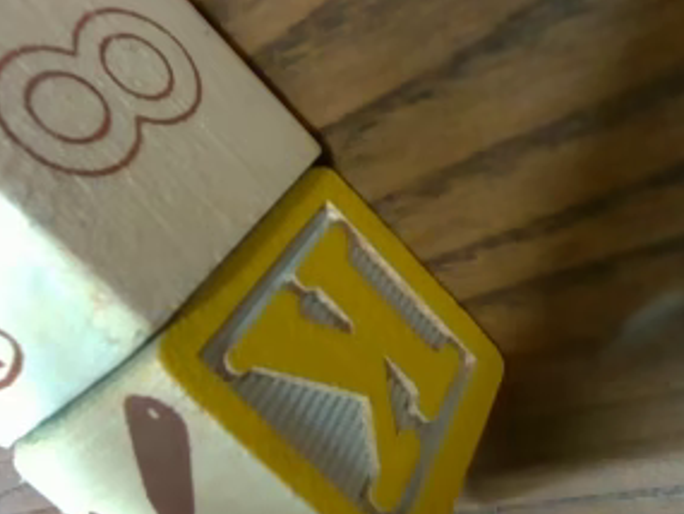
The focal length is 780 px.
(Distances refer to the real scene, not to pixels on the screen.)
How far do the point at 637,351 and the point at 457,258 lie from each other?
2.1 centimetres

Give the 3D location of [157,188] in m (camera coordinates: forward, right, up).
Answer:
(0.067, -0.015, 0.006)

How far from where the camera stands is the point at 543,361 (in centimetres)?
8.2

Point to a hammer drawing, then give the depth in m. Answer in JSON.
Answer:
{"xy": [164, 469], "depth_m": 0.068}

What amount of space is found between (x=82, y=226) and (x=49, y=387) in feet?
0.05

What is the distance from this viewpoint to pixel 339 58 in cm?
7.2

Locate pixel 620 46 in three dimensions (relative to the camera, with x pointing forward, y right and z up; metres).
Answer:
(0.060, 0.022, 0.017)

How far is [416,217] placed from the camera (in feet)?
0.26

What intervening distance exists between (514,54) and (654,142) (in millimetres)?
14

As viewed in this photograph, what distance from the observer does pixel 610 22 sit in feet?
0.19

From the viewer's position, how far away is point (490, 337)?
8.3cm

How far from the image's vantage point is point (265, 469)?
2.52 inches

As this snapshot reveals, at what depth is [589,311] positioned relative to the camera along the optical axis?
0.08m

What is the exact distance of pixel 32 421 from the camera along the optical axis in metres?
0.07
